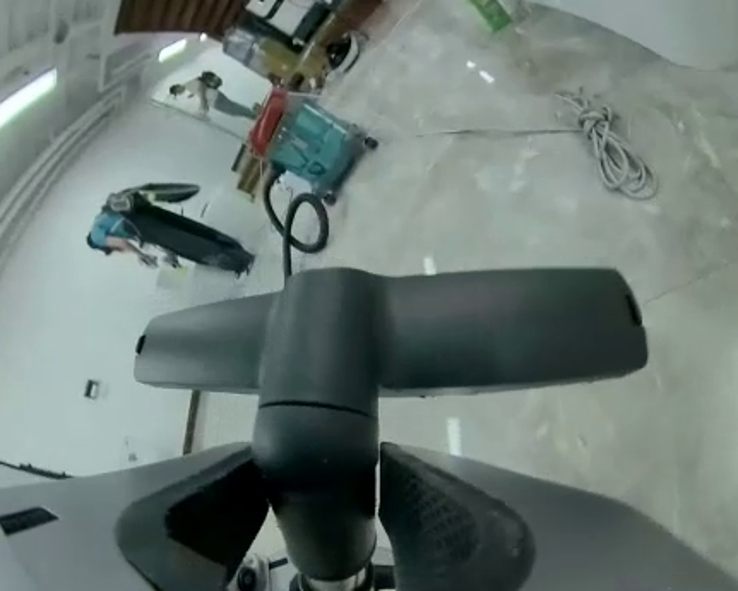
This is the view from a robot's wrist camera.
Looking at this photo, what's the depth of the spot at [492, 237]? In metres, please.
0.506 metres
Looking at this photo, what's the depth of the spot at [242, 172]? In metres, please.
3.380 metres
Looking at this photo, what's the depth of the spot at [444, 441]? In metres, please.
0.435 metres
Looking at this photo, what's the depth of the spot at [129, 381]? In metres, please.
1.710 metres
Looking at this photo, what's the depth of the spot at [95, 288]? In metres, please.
1.717 metres
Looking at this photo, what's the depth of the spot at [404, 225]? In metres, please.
0.708 metres
